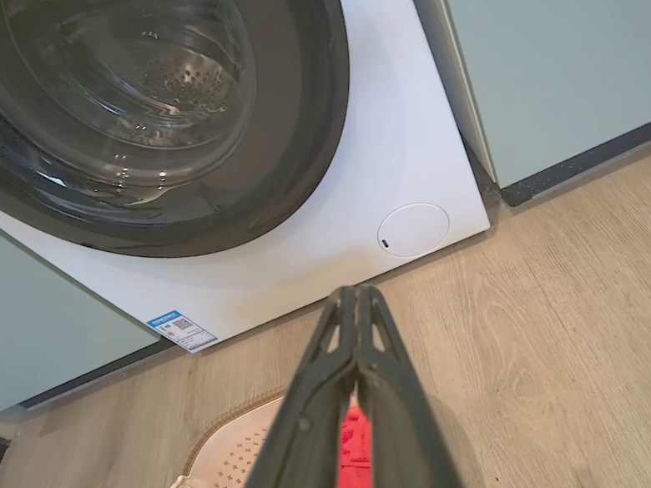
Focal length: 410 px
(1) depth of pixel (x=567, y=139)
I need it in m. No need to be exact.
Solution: 0.56 m
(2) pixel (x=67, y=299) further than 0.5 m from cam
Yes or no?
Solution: yes
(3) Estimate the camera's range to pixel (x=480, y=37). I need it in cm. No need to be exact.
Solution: 46 cm
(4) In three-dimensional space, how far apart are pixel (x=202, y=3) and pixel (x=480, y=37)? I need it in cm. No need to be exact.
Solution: 31 cm
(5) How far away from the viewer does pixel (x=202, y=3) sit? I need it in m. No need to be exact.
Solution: 0.42 m
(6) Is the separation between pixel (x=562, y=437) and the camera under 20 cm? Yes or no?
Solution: no
